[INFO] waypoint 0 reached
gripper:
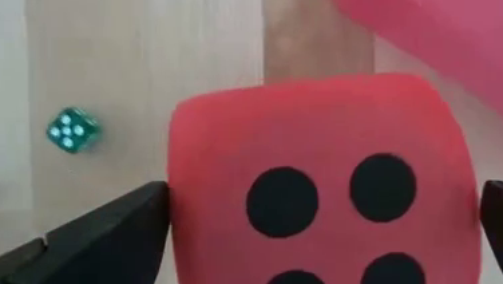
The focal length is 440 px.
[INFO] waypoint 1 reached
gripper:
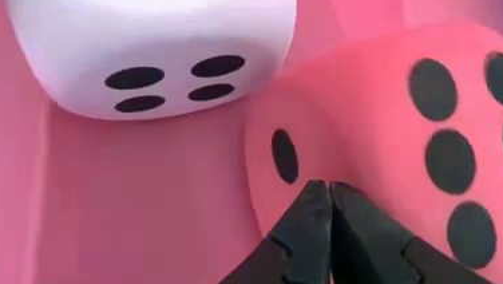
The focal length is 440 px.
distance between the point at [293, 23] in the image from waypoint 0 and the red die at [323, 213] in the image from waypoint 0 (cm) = 10.1
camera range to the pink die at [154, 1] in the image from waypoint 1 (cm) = 10.8
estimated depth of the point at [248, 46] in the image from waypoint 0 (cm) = 17.7
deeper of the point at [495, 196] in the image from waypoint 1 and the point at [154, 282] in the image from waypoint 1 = point at [154, 282] in the image from waypoint 1
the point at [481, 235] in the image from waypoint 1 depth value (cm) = 10.6
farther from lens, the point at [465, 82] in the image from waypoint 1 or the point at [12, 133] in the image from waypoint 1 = point at [12, 133] in the image from waypoint 1
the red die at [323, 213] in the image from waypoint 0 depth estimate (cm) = 9.9
